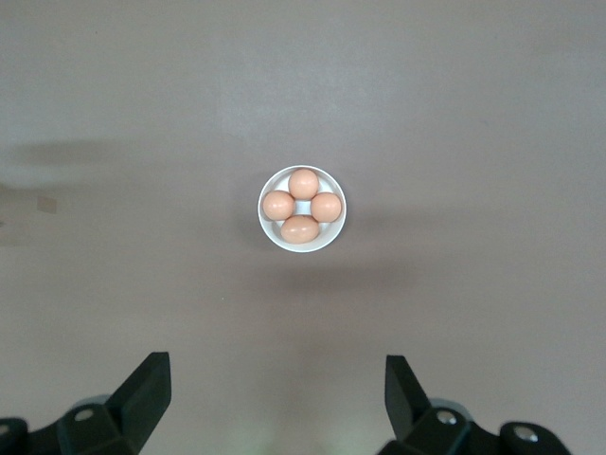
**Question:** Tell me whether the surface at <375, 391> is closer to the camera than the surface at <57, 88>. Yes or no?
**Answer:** no

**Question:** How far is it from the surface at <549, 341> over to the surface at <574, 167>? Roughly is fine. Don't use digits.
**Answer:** two hundred seventy-two millimetres

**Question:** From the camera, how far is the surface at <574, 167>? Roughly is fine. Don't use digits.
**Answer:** five hundred seventeen millimetres

